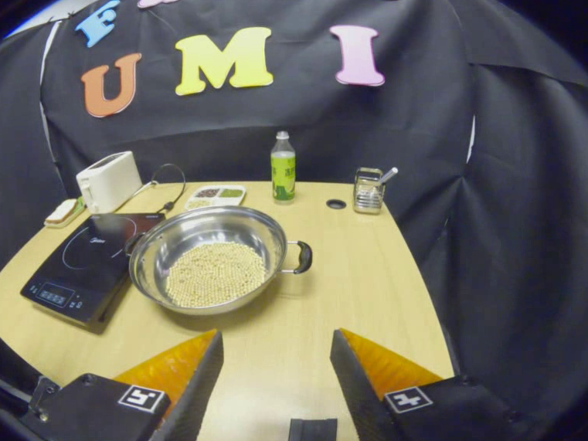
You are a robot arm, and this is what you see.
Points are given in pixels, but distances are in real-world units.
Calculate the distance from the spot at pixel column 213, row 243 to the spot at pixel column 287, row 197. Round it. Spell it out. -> Twenty-six centimetres
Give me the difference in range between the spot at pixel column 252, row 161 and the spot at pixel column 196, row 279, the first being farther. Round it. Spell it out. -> Forty-nine centimetres
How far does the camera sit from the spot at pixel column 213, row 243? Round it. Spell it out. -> Forty-nine centimetres
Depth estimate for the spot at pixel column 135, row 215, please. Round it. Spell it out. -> Fifty-two centimetres
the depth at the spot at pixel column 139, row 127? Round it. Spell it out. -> Seventy-eight centimetres
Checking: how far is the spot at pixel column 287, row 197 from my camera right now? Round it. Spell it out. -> Sixty-seven centimetres
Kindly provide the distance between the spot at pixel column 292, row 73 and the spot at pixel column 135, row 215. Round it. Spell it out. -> Seventy-one centimetres
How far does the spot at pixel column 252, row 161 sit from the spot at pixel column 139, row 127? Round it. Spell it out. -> Fifty centimetres
